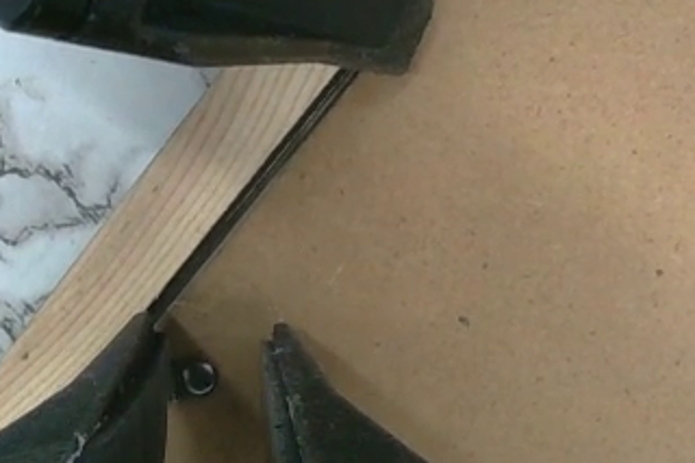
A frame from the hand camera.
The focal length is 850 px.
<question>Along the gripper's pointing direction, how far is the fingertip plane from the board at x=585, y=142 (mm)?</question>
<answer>21 millimeters</answer>
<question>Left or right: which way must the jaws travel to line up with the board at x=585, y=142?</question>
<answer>Right</answer>
